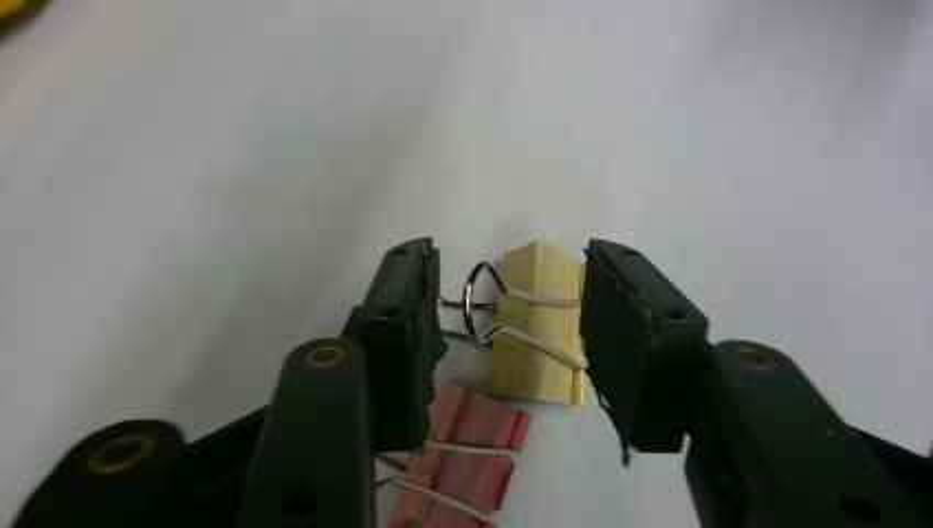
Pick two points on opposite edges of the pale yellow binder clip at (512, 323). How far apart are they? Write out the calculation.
Real size ≈ 4.0 cm
Endpoints: (510, 254), (515, 397)
Size in pixels = sqrt((515 - 510)^2 + (397 - 254)^2) = 143 px
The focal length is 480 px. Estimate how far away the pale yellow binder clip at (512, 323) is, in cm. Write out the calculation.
Depth = focal length * real size / size in pixels = 480 * 4.0 / 143 = 13.4 cm
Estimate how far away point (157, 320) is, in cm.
13.7
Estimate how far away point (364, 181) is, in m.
0.15
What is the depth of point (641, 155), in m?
0.16
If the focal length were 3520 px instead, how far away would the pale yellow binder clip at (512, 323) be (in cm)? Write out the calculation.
Depth = focal length * real size / size in pixels = 3520 * 4.0 / 143 = 98.5 cm
